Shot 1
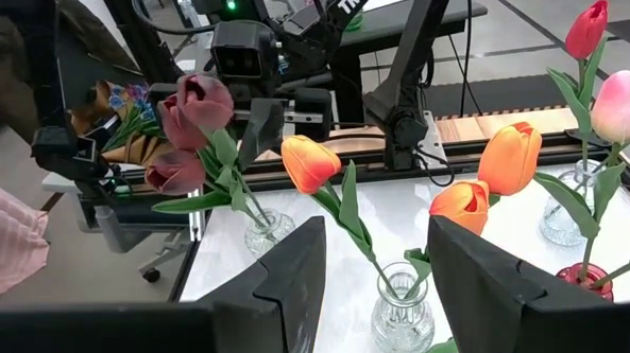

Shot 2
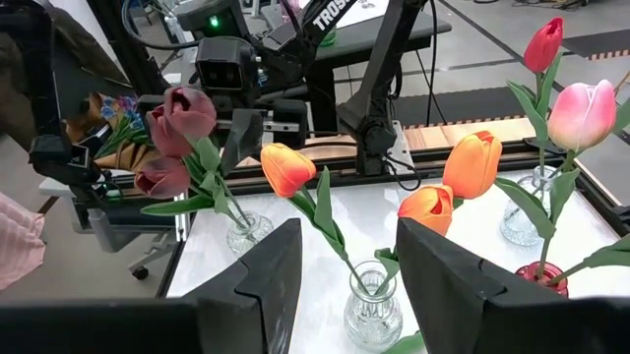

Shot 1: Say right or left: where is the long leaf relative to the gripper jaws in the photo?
Right.

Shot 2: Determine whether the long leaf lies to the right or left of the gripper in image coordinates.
Right.

